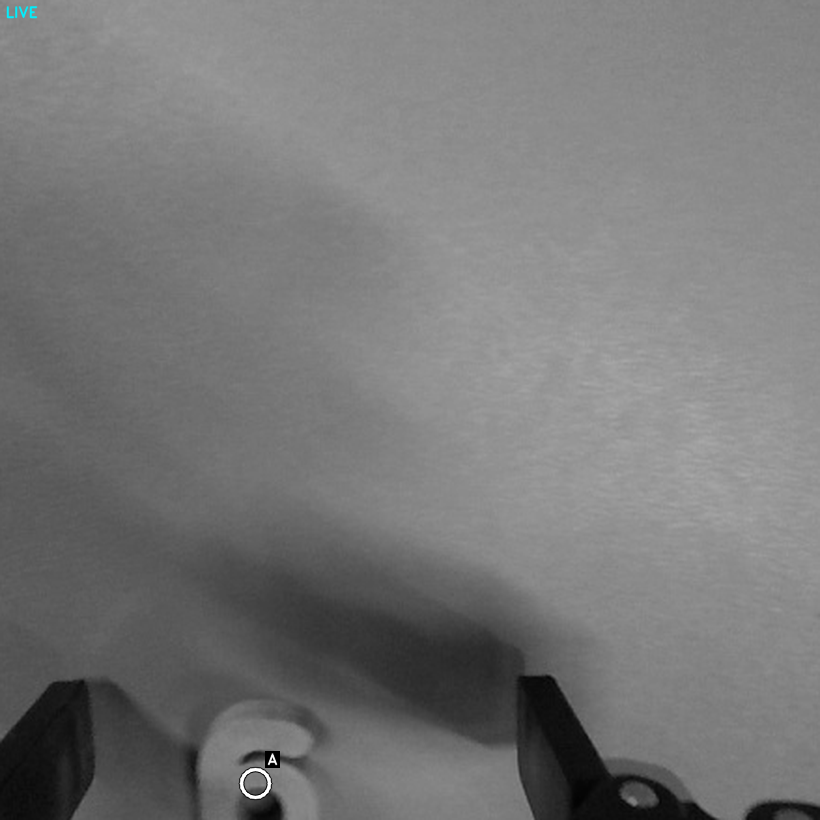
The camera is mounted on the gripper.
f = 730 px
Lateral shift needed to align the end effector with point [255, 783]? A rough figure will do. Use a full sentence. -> The left/right displacement of point [255, 783] relative to the tool tip is 1cm left.
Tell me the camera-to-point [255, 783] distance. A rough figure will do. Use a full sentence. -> The estimated depth of point [255, 783] from the camera is 14cm.
